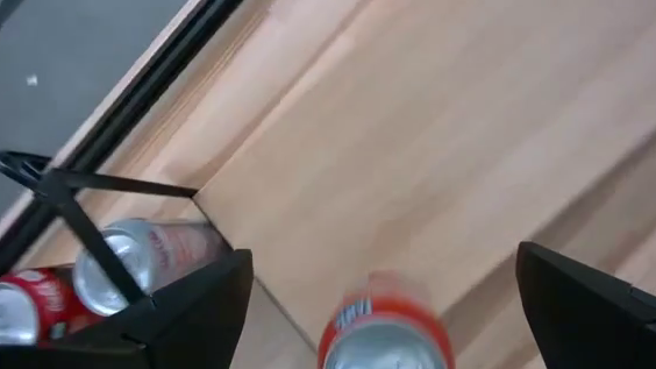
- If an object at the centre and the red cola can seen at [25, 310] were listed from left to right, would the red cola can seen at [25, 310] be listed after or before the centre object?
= before
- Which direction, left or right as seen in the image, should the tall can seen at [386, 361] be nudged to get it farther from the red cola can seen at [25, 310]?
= right
